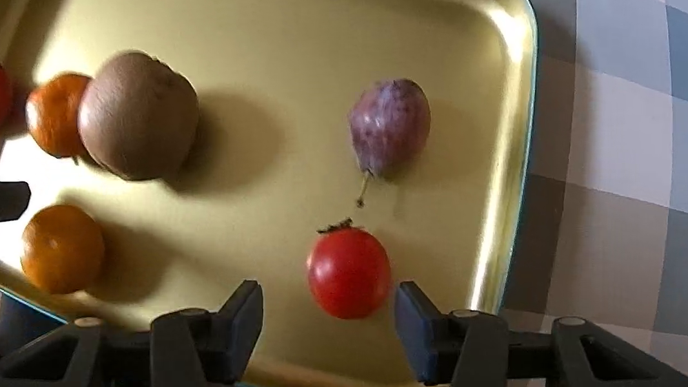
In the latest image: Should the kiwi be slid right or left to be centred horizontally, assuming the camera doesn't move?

Right

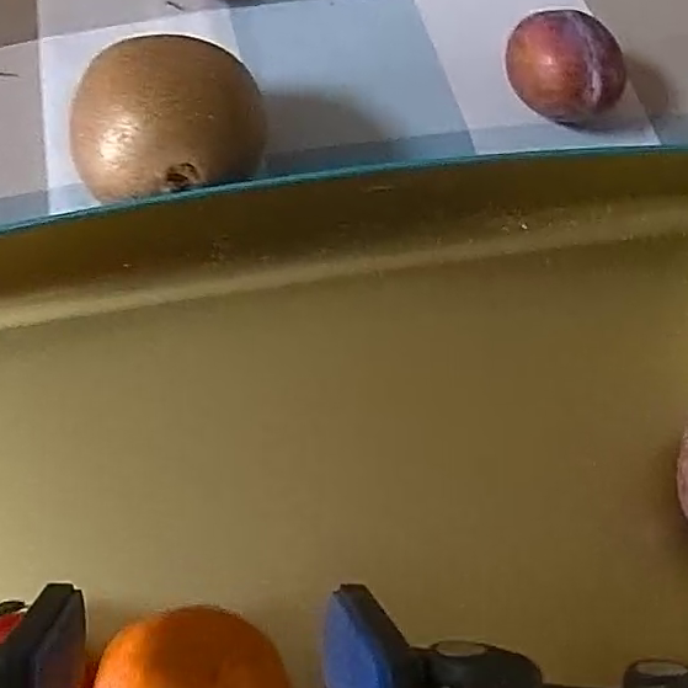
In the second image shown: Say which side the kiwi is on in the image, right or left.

Left

